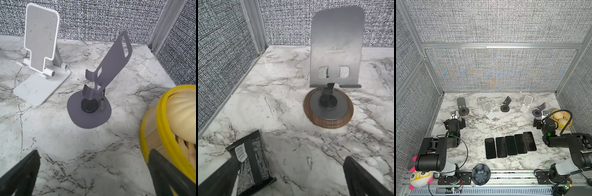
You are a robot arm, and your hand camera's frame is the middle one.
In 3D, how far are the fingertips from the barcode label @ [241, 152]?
0.099 meters.

